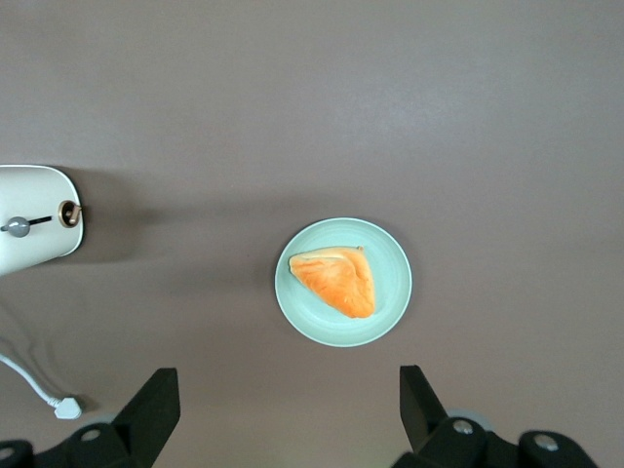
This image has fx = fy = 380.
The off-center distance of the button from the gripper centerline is 338 mm left.
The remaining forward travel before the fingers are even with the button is 279 mm.
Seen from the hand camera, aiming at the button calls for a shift up.
